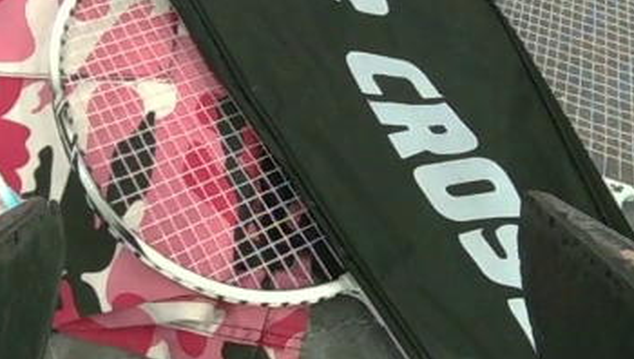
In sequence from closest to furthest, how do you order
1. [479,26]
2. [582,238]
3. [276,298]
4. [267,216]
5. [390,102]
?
[582,238] < [276,298] < [267,216] < [390,102] < [479,26]

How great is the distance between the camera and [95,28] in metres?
0.441

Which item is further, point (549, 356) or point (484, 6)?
point (484, 6)

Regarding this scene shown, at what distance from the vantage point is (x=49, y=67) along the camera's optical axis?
1.328 feet

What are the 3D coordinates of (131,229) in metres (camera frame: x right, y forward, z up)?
(-0.090, 0.383, -0.024)

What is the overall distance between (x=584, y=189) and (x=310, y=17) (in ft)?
0.620

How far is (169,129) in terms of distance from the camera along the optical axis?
0.413 m

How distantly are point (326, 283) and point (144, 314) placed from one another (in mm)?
89

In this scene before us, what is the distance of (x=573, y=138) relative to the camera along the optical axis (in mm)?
478

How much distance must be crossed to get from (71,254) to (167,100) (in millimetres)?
96

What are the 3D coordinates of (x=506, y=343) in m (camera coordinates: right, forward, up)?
(0.088, 0.372, -0.075)

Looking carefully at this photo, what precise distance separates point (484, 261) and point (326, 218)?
8.2 centimetres

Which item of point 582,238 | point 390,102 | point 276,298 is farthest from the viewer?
point 390,102

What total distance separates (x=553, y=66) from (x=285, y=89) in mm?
222

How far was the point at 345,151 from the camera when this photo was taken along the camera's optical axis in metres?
0.416

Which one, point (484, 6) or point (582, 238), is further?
point (484, 6)

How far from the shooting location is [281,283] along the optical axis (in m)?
0.402

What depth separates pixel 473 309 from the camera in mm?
379

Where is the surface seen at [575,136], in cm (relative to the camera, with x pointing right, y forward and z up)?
(15.7, 47.9, 2.6)

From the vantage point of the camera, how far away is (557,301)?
0.424 feet

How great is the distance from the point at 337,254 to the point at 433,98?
0.434 feet

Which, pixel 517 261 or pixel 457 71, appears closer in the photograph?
pixel 517 261

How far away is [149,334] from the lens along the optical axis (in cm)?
39.5
